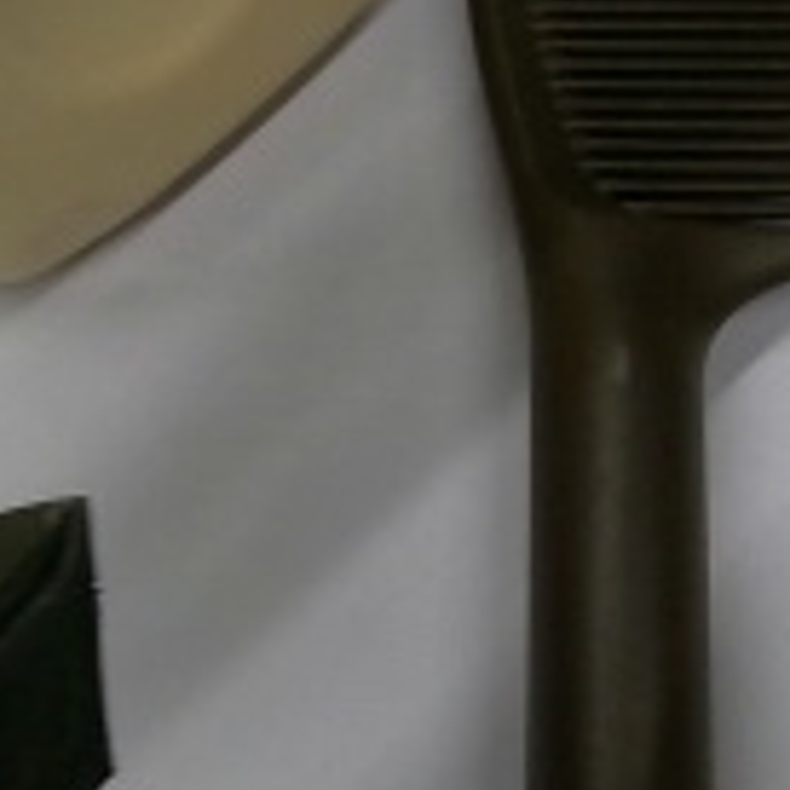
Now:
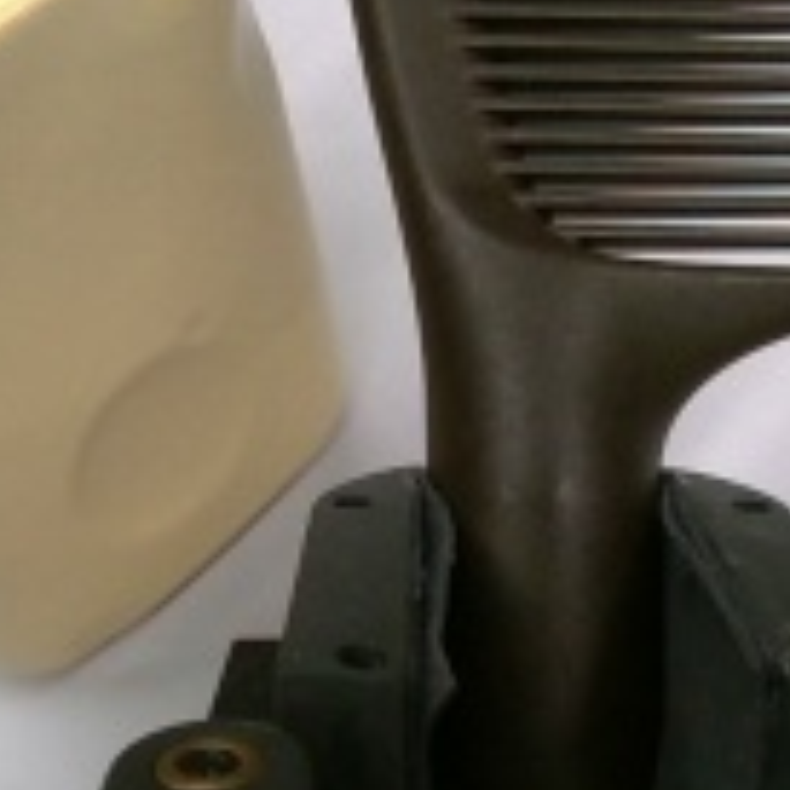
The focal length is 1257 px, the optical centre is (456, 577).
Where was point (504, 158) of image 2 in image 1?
moved
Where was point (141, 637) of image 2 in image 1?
[134, 246]
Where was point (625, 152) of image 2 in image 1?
moved
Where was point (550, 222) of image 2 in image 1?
moved
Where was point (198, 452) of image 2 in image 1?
out of view
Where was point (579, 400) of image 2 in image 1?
moved
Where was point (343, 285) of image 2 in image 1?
out of view
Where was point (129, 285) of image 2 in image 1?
out of view
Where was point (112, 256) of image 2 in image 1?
out of view
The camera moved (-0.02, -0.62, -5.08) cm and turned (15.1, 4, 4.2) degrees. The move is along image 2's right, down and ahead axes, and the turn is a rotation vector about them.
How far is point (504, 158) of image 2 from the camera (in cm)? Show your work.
Match in image 1: it moved, so can't triangulate
Depth ≈ 10.0 cm
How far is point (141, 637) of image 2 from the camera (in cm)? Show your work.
Match in image 1: (134, 246)
Lens distortion: small
With the camera's turn undone = (134, 246) rotated by (-15.1, -4, -4.2) degrees = (39, 608)
Shift in x = 39 - 141 = -102 px
Pixels from centre = 39 - 456 = -417 px
Depth = (focal length × move right - pixels from centre × move ahead) / shift = (1257 × (-0.02) - (-417) × (-5.08)) / (-102) = (-25.14 - 2118.36) / (-102) = -2143.5 / (-102) = 21.0 cm
